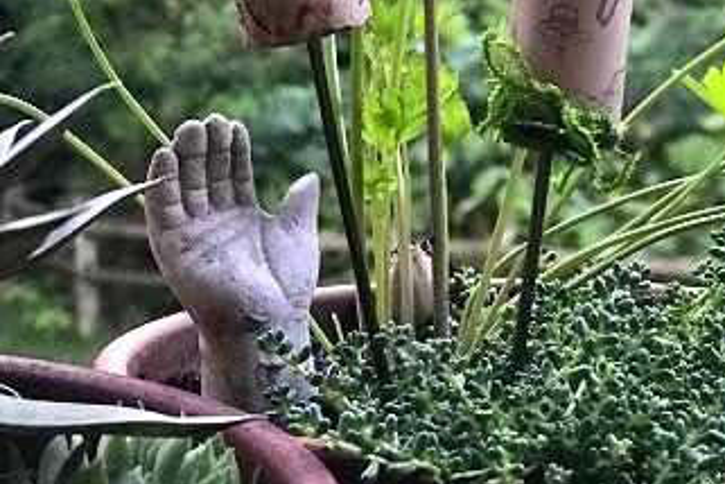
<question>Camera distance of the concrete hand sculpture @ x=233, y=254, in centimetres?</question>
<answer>43.5 cm</answer>
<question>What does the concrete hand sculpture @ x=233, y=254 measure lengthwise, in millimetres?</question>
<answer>55 mm</answer>
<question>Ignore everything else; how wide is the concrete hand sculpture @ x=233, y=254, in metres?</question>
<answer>0.030 m</answer>
